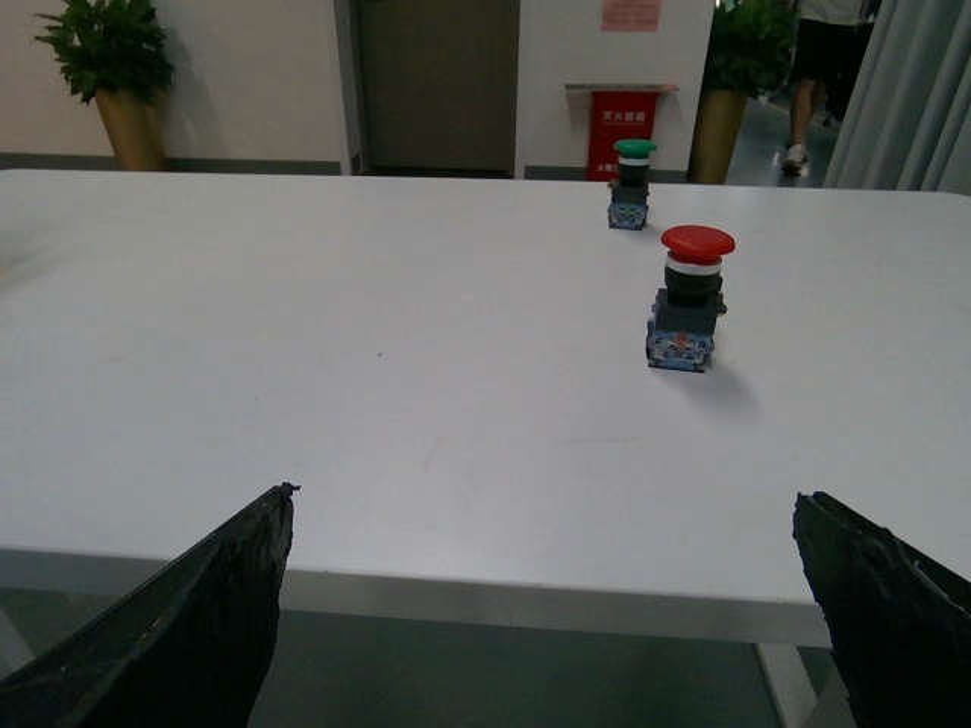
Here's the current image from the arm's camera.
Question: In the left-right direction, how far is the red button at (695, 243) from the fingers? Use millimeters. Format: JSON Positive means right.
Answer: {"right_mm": 100}

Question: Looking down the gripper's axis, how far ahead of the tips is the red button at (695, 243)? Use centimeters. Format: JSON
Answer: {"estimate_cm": 22.8}

